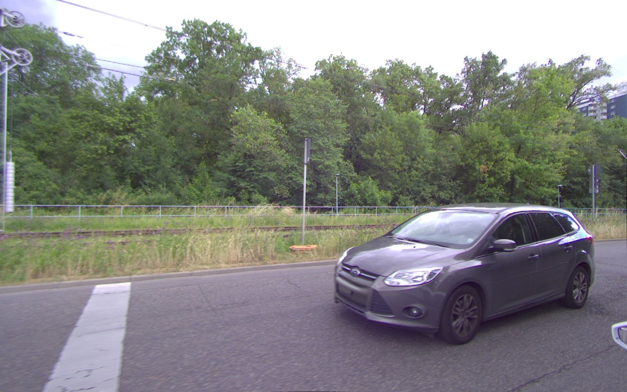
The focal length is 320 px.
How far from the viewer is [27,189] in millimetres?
22628

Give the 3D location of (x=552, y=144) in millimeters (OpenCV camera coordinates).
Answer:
(29343, -6404, 39848)

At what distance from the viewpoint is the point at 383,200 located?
3228cm

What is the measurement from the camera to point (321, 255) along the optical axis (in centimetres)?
792

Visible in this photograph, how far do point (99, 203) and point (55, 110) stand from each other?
1238 cm

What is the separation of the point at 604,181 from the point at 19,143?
2869 inches

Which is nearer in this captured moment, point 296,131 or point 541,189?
point 296,131

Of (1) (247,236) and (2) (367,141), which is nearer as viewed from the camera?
(1) (247,236)

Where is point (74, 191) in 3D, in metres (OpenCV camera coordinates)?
(-18.36, -0.52, 24.43)

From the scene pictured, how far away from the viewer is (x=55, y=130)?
28659 mm

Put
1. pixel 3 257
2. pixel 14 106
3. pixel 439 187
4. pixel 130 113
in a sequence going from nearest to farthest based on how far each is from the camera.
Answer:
pixel 3 257, pixel 130 113, pixel 14 106, pixel 439 187

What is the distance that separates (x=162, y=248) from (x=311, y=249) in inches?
141

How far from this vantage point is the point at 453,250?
364 centimetres

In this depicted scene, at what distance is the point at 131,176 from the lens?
79.2 ft

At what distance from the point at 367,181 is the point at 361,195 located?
1.55 metres

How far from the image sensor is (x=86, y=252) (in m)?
6.28

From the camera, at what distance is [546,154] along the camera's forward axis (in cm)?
3642

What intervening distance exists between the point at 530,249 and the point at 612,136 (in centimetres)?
6525

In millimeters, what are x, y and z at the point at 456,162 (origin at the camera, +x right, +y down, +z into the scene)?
(15697, -3850, 35975)

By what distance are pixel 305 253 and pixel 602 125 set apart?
215 feet

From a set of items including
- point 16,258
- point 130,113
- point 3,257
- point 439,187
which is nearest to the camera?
point 3,257

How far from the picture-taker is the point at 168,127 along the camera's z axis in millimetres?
39185

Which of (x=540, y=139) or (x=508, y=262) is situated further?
(x=540, y=139)
